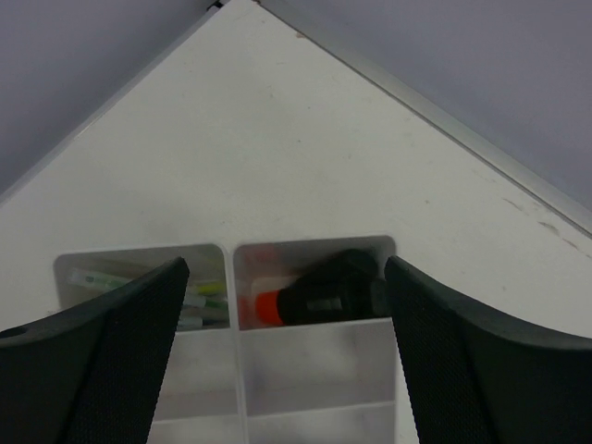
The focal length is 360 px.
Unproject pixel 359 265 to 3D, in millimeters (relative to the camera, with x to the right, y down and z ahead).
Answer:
(36, 26, 229)

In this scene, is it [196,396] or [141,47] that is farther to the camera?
[141,47]

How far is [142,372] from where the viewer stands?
0.359 feet

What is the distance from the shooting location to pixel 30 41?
31.1cm

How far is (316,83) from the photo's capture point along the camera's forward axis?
15.24 inches

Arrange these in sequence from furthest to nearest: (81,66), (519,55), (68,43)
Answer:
1. (81,66)
2. (68,43)
3. (519,55)

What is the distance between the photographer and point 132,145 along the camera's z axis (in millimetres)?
359

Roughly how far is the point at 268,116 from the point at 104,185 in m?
0.176

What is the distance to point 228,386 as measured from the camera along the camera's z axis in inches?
11.86

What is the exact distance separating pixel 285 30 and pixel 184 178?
20.5cm

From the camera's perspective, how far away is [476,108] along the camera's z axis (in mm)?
373

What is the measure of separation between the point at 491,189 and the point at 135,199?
1.154 feet

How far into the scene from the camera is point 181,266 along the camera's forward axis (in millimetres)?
152

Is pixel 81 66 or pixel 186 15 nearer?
pixel 81 66

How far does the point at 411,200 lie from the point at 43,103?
0.376 metres

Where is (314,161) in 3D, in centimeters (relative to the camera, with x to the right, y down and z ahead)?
(1.3, -6.4, 36.3)

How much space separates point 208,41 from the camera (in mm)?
396

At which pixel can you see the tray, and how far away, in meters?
(314, 365), 0.308 meters
